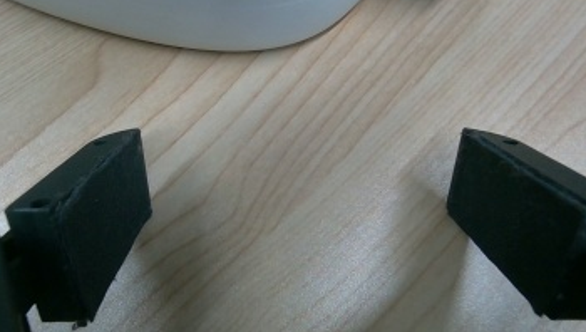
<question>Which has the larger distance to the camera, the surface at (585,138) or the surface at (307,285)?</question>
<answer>The surface at (585,138)</answer>
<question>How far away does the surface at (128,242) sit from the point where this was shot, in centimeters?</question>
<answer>Approximately 8.1 centimetres</answer>
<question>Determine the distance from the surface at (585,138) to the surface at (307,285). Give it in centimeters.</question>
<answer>Approximately 9.6 centimetres</answer>
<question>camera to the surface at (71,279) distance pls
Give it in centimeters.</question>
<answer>Approximately 6.2 centimetres</answer>
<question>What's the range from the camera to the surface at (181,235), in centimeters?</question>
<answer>Approximately 9.6 centimetres</answer>
